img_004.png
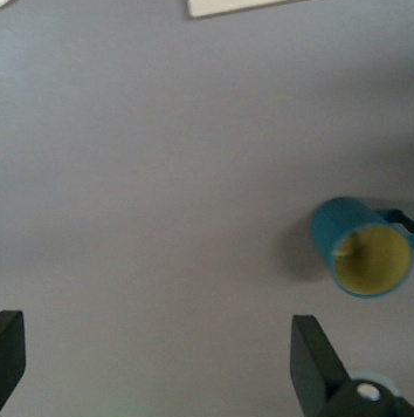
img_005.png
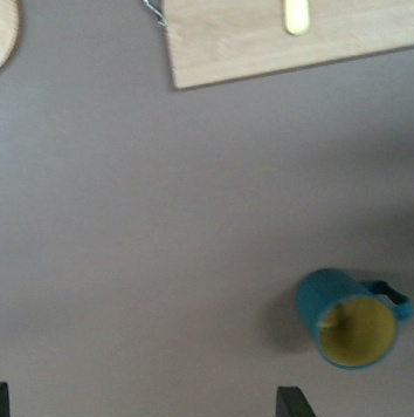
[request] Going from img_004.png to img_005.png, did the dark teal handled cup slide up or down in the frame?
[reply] down
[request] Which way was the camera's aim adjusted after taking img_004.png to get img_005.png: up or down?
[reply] up
